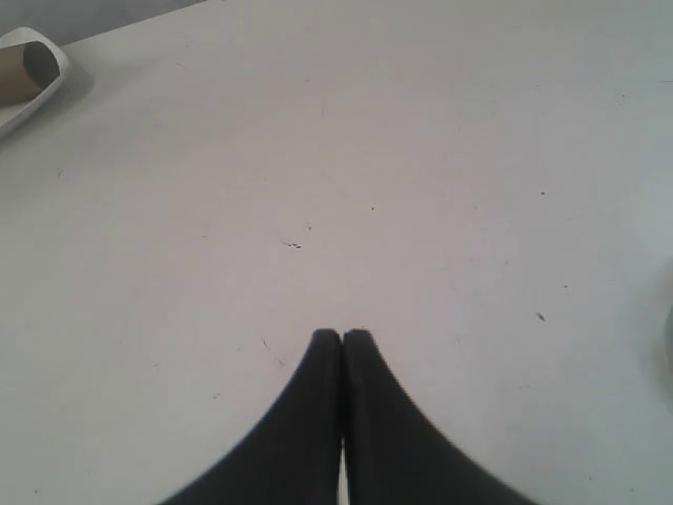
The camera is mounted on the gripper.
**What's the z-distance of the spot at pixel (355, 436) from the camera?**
around 3.1 in

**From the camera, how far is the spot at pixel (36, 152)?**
around 17.2 in

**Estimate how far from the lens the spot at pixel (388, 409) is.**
around 3.2 in

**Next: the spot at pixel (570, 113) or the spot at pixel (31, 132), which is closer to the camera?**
the spot at pixel (570, 113)

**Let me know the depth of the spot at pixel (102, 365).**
around 10.4 in

